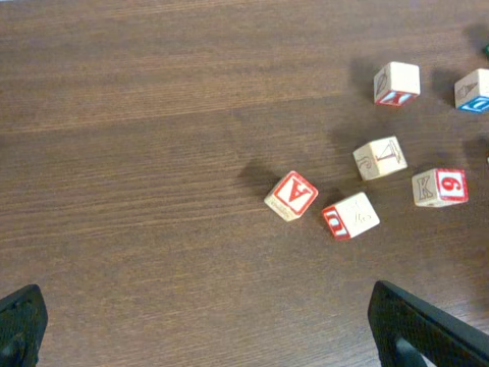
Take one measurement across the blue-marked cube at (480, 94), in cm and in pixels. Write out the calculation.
Actual size ≈ 4.6 cm
Edge pixels: (480, 69), (480, 113)
Apparent size = 113 − 69 = 44 px
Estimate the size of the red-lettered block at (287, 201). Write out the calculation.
Actual size ≈ 3.9 cm
Edge pixels: (277, 214), (305, 180)
Apparent size = √((305 − 277)² + (214 − 180)²) = 44 px
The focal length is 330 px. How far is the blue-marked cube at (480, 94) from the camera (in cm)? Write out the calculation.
Depth = focal length × actual size / apparent size = 330 × 4.6 / 44 = 34.5 cm
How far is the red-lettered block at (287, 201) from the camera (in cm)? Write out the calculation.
Depth = focal length × actual size / apparent size = 330 × 3.9 / 44 = 29.2 cm
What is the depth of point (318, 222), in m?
0.309
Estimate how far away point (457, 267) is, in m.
0.311
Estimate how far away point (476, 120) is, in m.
0.352
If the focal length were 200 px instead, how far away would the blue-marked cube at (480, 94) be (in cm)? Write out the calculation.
Depth = focal length × actual size / apparent size = 200 × 4.6 / 44 = 20.9 cm
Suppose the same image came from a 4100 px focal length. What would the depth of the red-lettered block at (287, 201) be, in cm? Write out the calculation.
Depth = focal length × actual size / apparent size = 4100 × 3.9 / 44 = 363.4 cm
